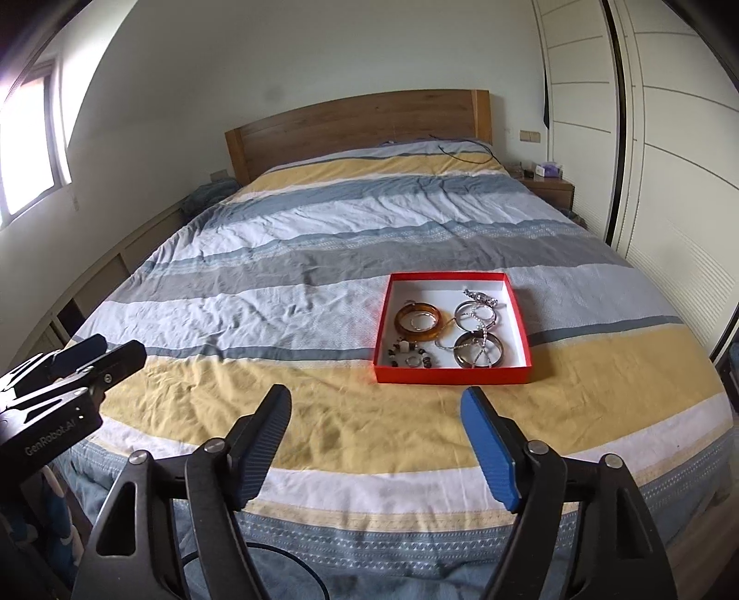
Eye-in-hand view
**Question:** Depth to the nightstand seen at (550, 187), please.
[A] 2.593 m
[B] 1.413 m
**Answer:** [B]

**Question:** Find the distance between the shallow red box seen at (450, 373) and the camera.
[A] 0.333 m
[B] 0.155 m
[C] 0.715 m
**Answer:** [A]

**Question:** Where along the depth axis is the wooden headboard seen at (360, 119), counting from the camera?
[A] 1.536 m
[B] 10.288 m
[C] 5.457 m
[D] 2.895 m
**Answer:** [A]

